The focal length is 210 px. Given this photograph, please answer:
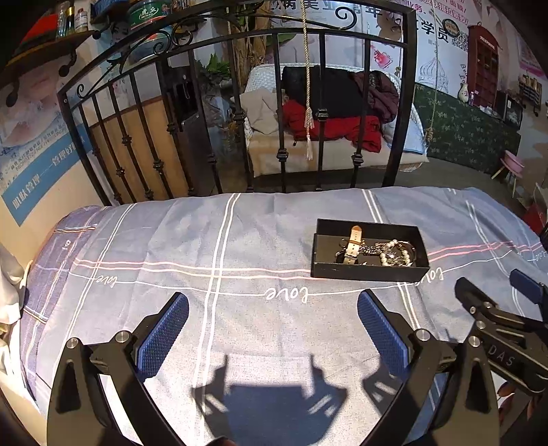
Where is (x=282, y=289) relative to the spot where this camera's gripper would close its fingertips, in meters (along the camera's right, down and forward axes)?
(0.015, 0.053, 0.184)

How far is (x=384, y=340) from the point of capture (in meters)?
0.073

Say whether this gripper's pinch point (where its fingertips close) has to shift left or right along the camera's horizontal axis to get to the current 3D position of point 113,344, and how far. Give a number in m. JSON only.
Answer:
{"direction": "left", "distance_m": 0.064}

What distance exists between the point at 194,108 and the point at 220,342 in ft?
4.074

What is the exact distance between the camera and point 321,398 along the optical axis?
0.192 m

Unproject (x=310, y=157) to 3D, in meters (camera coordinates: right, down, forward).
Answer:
(0.102, -0.202, 0.543)

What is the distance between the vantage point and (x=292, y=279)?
32.5cm

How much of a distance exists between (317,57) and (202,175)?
162.6 cm

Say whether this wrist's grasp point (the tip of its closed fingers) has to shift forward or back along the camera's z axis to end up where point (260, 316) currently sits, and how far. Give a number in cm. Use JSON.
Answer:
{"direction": "forward", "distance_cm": 15.2}

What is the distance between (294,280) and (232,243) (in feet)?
0.426

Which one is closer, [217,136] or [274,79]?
[274,79]

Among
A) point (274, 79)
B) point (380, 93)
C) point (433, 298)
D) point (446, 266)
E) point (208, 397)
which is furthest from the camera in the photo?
point (274, 79)

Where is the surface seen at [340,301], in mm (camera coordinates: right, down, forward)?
(101, 103, 292)

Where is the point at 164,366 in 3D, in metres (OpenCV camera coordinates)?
(-0.150, 0.185, 0.216)

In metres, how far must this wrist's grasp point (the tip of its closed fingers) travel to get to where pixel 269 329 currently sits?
0.170

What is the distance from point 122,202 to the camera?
820 mm

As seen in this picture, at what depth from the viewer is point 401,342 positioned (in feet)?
0.200

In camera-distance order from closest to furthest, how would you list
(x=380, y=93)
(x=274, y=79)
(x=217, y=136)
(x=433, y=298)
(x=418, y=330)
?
(x=418, y=330)
(x=433, y=298)
(x=380, y=93)
(x=274, y=79)
(x=217, y=136)

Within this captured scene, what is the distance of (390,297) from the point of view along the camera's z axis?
0.281 metres

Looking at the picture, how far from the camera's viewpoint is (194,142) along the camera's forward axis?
41.14 inches

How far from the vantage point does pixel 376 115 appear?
1.004 m

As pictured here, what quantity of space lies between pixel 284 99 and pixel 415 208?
1.121 m

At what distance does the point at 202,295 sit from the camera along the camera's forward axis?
30.4 centimetres

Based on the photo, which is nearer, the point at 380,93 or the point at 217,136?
the point at 380,93

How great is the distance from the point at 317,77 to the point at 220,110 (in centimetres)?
104.0

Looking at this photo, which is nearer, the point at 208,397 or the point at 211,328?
the point at 208,397

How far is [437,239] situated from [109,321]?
639 millimetres
